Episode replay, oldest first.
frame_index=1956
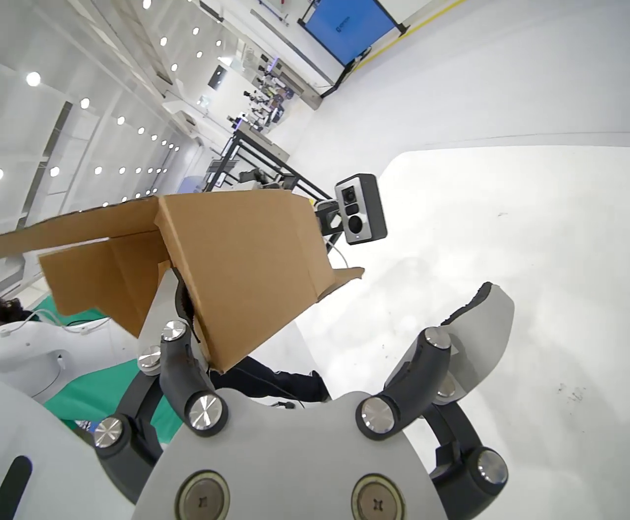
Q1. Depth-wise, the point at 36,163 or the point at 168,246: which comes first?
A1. The point at 168,246

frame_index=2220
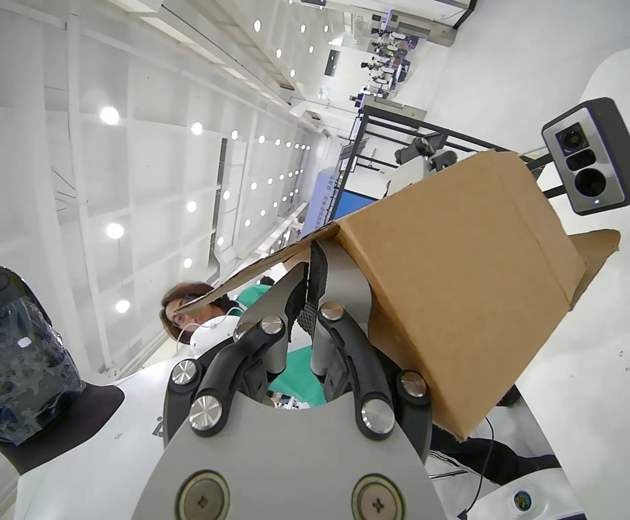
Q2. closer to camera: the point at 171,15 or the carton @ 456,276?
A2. The carton @ 456,276

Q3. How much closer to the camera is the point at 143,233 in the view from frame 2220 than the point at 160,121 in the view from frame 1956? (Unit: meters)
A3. 1.65 meters

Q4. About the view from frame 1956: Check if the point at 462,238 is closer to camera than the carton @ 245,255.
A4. No

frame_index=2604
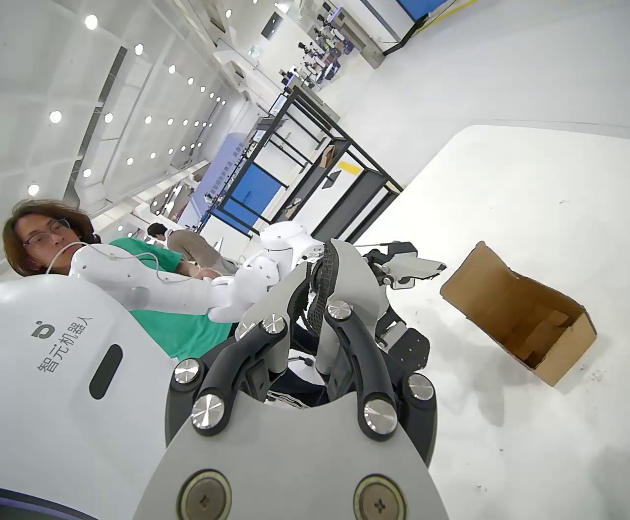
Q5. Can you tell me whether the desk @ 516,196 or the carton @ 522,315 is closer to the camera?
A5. The carton

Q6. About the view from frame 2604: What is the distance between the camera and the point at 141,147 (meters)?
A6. 4.69 meters

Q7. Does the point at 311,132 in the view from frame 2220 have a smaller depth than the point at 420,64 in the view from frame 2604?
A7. No

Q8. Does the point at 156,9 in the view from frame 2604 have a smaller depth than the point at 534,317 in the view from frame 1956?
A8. No

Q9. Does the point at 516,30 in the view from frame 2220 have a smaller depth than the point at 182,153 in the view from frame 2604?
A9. Yes

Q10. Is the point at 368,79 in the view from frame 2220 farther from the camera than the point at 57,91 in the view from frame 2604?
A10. Yes

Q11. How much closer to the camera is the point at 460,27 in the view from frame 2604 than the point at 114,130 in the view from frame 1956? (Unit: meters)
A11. 2.20 meters

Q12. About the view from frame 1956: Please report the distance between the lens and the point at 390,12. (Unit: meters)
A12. 2.42 meters

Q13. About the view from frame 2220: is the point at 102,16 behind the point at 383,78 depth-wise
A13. No

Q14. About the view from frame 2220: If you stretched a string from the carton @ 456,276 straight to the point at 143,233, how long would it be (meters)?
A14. 4.38 meters

